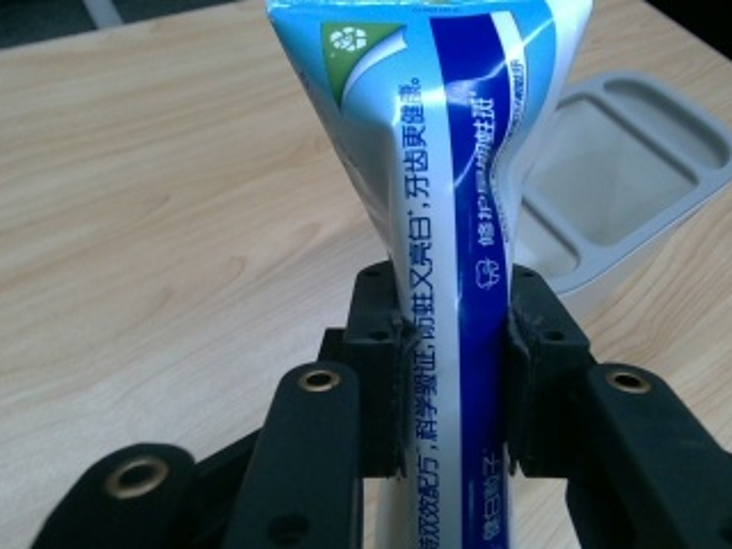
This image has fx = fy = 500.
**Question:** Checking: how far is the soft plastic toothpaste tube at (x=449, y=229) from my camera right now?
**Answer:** 7.8 cm

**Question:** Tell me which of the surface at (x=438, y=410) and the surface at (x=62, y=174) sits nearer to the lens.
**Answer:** the surface at (x=438, y=410)

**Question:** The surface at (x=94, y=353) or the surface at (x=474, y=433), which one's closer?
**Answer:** the surface at (x=474, y=433)

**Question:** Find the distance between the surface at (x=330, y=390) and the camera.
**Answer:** 7.0 cm

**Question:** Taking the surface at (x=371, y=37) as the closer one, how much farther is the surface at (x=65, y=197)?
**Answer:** 22.4 cm

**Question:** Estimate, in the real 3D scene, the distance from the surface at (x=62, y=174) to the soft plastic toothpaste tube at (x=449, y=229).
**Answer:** 30.4 cm

